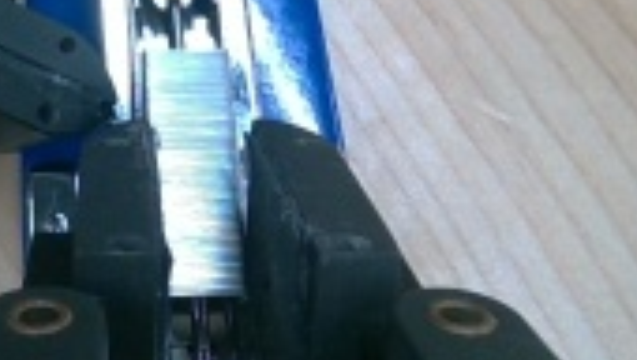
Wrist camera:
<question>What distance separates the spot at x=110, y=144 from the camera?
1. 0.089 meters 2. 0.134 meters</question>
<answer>1</answer>
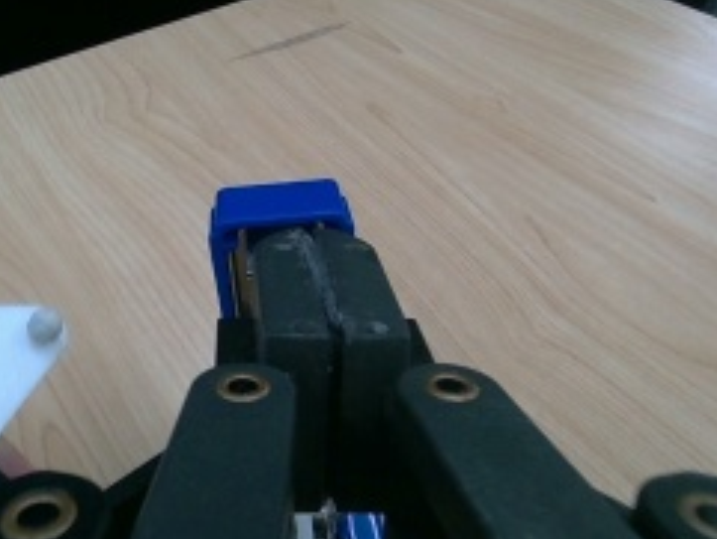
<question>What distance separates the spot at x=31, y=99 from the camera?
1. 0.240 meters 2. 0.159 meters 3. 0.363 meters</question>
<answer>3</answer>
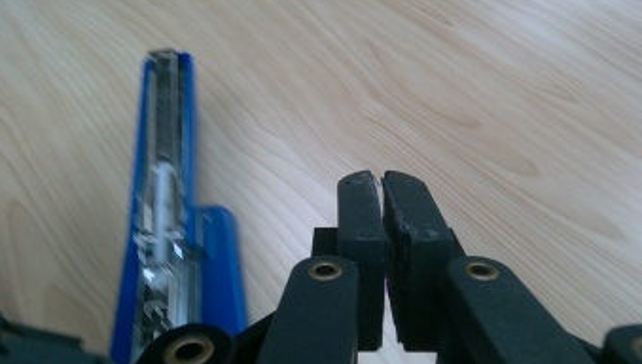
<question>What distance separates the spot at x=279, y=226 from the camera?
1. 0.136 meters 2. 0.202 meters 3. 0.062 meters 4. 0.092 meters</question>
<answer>2</answer>
